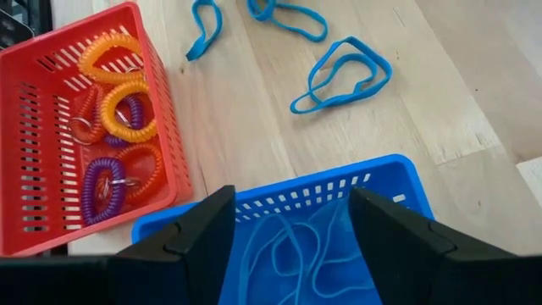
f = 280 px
Measure the gap from the fingertips to the blue basket at column 389, row 181. (Unit: millimeters) A rough figure will do. Answer in JSON.

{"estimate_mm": 70}

